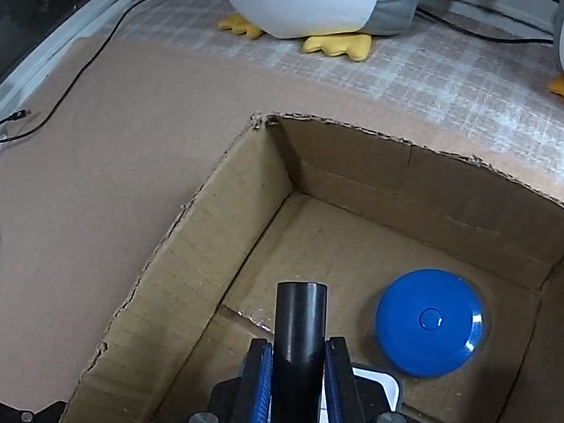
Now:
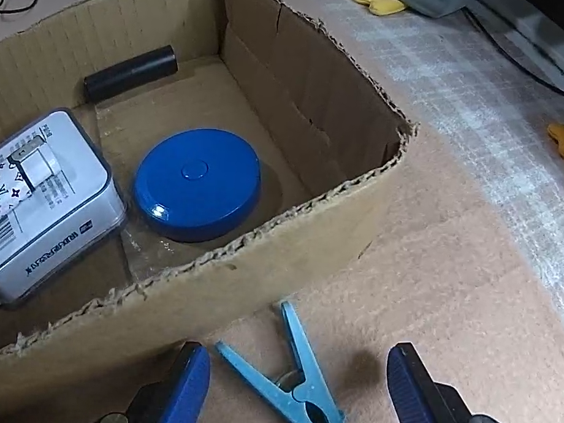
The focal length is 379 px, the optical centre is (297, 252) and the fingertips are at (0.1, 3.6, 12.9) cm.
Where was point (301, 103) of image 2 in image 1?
[460, 216]
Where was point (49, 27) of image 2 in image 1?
[152, 280]
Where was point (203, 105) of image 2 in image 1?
[347, 251]
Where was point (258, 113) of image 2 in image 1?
[402, 231]
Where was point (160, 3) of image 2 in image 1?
[237, 181]
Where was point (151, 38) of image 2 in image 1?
[243, 218]
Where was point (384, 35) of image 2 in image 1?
[387, 79]
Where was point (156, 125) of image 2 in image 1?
[327, 295]
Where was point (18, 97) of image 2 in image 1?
[156, 358]
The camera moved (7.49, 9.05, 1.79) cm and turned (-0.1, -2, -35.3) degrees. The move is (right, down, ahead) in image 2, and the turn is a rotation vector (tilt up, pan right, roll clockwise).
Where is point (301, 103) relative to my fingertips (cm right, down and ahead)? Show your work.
Match in image 1: (460, 216)
Lens distortion: large, but it has little effect on this depth
With the camera's turn undone = (460, 216) rotated by (0.1, 2, 35.3) degrees = (466, 321)
Shift in y = 321 - 103 = 218 px
Pixels from centre = 321 - 252 = 69 px
Depth = (focal length · move down - pixels from centre · move ahead) / shift = (379 · 9.05 - 69 · 1.79) / 218 = (3429.95 - 123.51) / 218 = 3306.44 / 218 = 15.2 cm
Right of the camera ≈ 0.2 cm
Down from the camera ≈ -6.3 cm
Offset = (right, down, depth) - fingertips = (0.2, -6.3, 15.2) - (0.1, 3.6, 12.9) = (0.1, -9.9, 2.3) cm
Between the fingers? no
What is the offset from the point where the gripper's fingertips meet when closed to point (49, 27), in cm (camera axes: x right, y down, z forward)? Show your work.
Match in image 1: (152, 280)
Lens distortion: too large to triangulate
Depth ≈ 13.8 cm
Right of the camera ≈ -12.7 cm
Down from the camera ≈ -11.5 cm
Offset = (right, down, depth) - fingertips = (-12.7, -11.5, 13.8) - (0.1, 3.6, 12.9) = (-12.8, -15.1, 0.9) cm
Between the fingers? no
